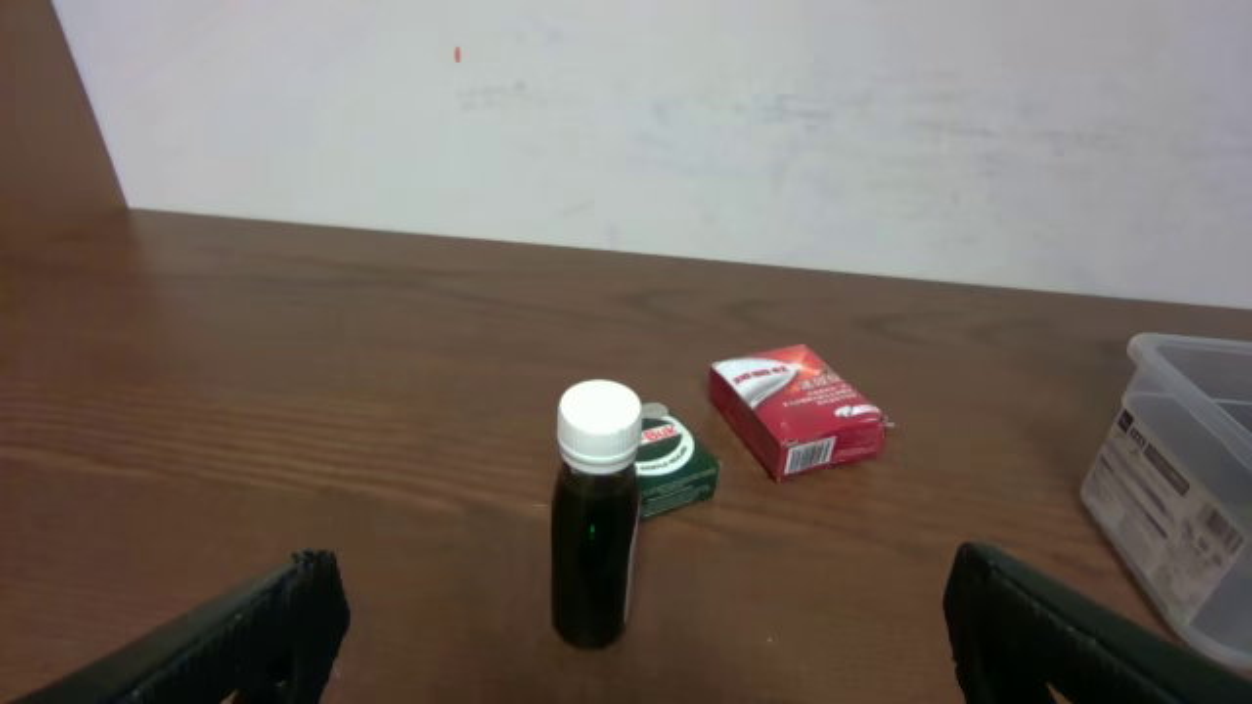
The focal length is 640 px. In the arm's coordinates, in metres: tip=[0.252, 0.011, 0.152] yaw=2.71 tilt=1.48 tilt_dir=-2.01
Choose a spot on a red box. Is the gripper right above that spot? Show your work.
Red box: pixel (806, 421)
Spot straight below the gripper: below the image
Error right in the image: about 0.109 m
Error up in the image: about 0.218 m
Image right, in the arm's axes = (cos(yaw), sin(yaw)) = (cos(2.71), sin(2.71)) = (-0.908, 0.418)
Image up, in the arm's axes = (-sin(yaw), cos(yaw)) = (-0.418, -0.908)
Move = error right * image right + error up * image up = 0.109 * (-0.908, 0.418) + 0.218 * (-0.418, -0.908) = (-0.190, -0.152) m
Goal = tip + move = (0.252, 0.011) + (-0.190, -0.152) = (0.062, -0.141) m
Length of the move = sqrt((-0.190)^2 + (-0.152)^2) = 0.243 m
Lined up (within 0.02 m)? 0.243 >= 0.02, so no
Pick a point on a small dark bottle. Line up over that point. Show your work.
Small dark bottle: pixel (597, 413)
Spot straight below the gripper: below the image
Error right in the image: about -0.006 m
Error up in the image: about 0.108 m
Image right, in the arm's axes = (cos(yaw), sin(yaw)) = (cos(2.71), sin(2.71)) = (-0.908, 0.418)
Image up, in the arm's axes = (-sin(yaw), cos(yaw)) = (-0.418, -0.908)
Move = error right * image right + error up * image up = -0.006 * (-0.908, 0.418) + 0.108 * (-0.418, -0.908) = (-0.040, -0.101) m
Goal = tip + move = (0.252, 0.011) + (-0.040, -0.101) = (0.212, -0.090) m
Length of the move = sqrt((-0.040)^2 + (-0.101)^2) = 0.109 m
Lined up before moving (within 0.02 m)? 0.109 >= 0.02, so no
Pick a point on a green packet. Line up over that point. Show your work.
Green packet: pixel (675, 462)
Spot straight below the gripper: below the image
Error right in the image: about 0.035 m
Error up in the image: about 0.185 m
Image right, in the arm's axes = (cos(yaw), sin(yaw)) = (cos(2.71), sin(2.71)) = (-0.908, 0.418)
Image up, in the arm's axes = (-sin(yaw), cos(yaw)) = (-0.418, -0.908)
Move = error right * image right + error up * image up = 0.035 * (-0.908, 0.418) + 0.185 * (-0.418, -0.908) = (-0.109, -0.153) m
Goal = tip + move = (0.252, 0.011) + (-0.109, -0.153) = (0.143, -0.142) m
Length of the move = sqrt((-0.109)^2 + (-0.153)^2) = 0.188 m
Lined up before moving (within 0.02 m)? 0.188 >= 0.02, so no
